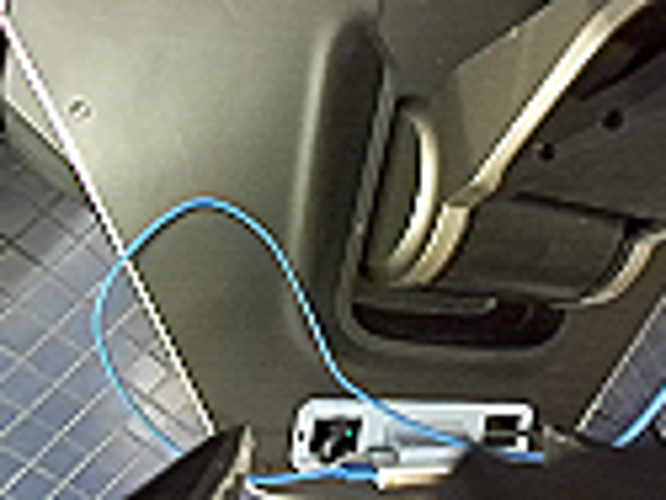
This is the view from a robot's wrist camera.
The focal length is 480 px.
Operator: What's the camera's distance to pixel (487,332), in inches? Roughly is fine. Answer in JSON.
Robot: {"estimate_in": 16}
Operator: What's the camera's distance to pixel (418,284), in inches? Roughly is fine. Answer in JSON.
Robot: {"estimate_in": 12}
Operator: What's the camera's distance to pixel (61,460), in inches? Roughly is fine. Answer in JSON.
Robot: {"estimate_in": 25}
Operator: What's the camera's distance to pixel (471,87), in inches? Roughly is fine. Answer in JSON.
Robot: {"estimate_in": 10}
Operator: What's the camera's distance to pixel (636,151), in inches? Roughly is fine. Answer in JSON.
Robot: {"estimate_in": 10}
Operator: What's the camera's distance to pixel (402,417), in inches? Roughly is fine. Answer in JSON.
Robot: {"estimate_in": 14}
